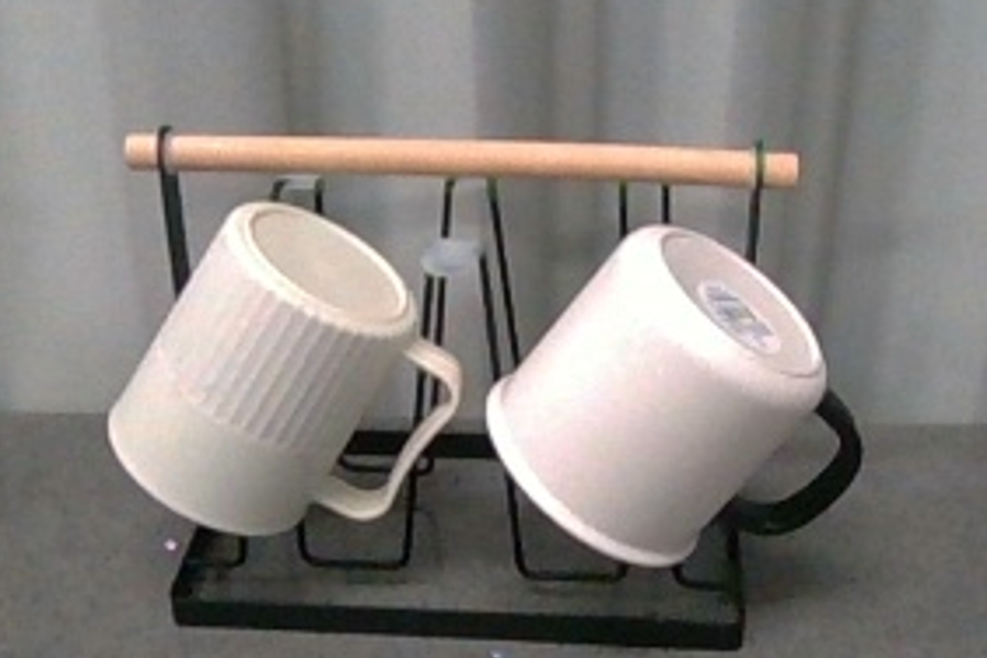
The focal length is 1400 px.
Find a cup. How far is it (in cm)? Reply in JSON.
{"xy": [680, 365], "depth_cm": 44.9}
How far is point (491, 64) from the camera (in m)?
0.613
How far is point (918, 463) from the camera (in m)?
0.668
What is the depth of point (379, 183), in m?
0.559
